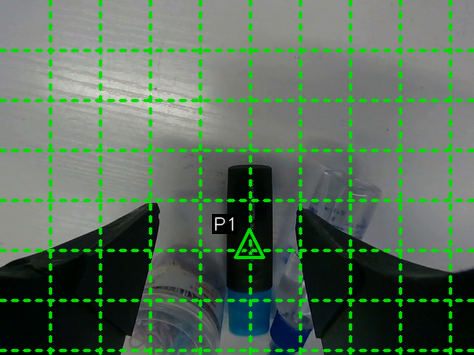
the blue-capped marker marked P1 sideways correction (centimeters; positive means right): 1.3
